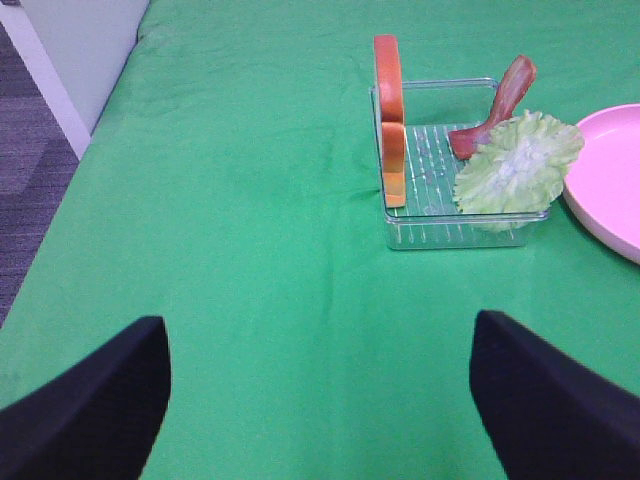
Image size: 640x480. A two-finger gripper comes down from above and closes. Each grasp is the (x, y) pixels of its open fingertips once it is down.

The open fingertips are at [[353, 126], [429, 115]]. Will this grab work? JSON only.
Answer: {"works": true}

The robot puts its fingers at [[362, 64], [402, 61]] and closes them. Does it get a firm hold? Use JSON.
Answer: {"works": false, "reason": "off_balance"}

